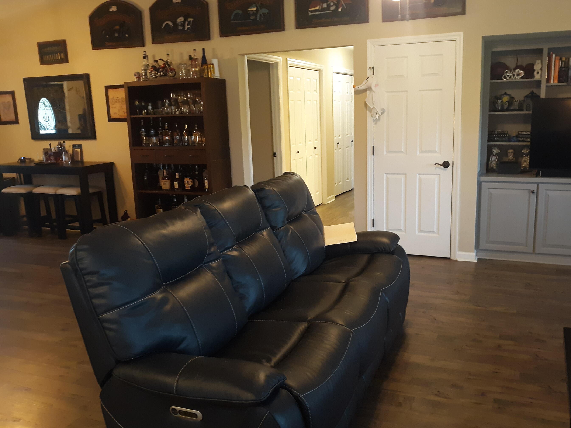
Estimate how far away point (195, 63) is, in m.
5.24
